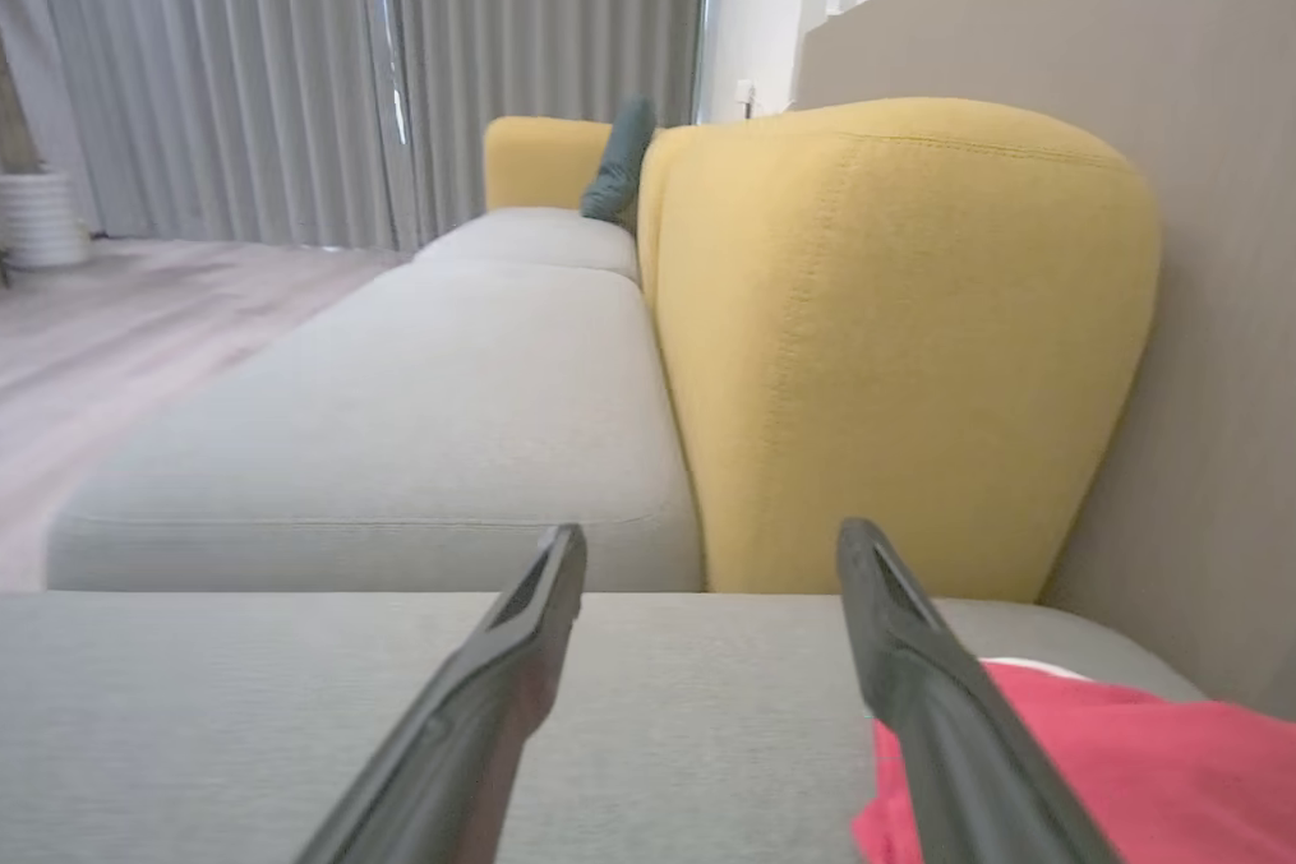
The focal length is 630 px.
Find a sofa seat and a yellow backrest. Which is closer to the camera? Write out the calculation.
Sofa seat: at (448, 419), depth: about 63.7 cm
Yellow backrest: at (902, 263), depth: about 41.6 cm
Depths: 41.6 < 63.7
Answer: yellow backrest
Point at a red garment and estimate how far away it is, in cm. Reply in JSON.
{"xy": [1231, 795], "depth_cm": 22.4}
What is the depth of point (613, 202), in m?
2.202
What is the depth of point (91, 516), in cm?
50.3
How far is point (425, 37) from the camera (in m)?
2.991
